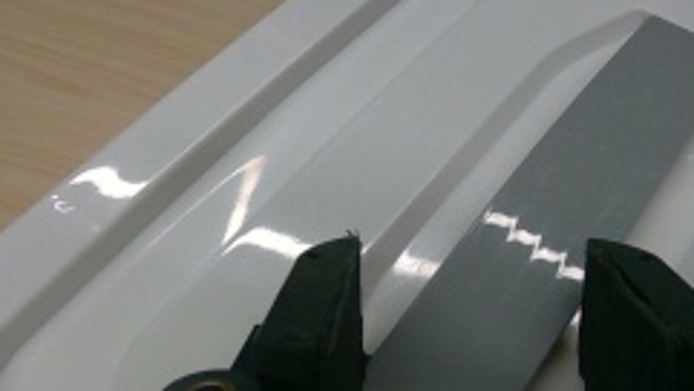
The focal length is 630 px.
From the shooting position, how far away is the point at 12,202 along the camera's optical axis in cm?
29.8

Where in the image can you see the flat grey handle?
[560,320]

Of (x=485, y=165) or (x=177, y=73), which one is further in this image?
(x=177, y=73)

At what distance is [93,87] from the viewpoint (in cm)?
33.5

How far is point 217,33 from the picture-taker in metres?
0.35

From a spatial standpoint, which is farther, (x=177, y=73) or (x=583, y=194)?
(x=177, y=73)

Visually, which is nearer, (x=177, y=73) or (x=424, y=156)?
(x=424, y=156)

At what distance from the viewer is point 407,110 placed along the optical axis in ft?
0.64

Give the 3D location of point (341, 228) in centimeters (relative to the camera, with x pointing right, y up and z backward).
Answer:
(-0.1, -0.9, -17.3)

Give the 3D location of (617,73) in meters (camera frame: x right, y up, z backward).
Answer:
(0.083, 0.038, -0.187)

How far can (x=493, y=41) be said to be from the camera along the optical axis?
0.684 feet

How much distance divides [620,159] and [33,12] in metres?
0.33

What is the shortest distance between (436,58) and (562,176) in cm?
6.3

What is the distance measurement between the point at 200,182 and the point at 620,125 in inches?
4.83

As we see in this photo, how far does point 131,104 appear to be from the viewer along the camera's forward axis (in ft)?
1.07

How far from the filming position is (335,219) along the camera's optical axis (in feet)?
0.57

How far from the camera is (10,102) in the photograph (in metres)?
0.33

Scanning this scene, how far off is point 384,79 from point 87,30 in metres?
0.22
